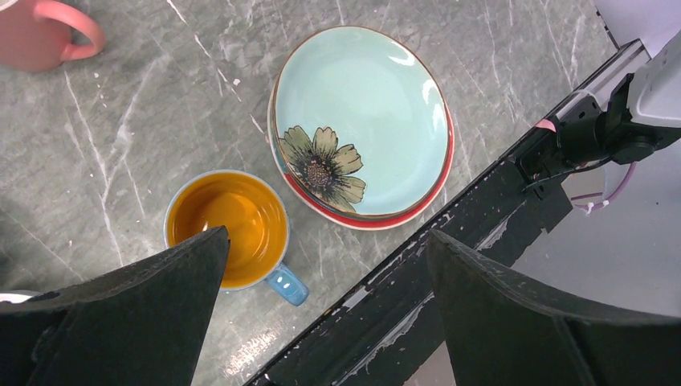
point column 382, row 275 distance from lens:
40.0 cm.
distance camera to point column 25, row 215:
29.5 cm.
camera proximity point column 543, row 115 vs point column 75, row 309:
Point column 75, row 309.
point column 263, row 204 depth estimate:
26.5 cm.
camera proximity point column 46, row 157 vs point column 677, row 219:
Point column 46, row 157.
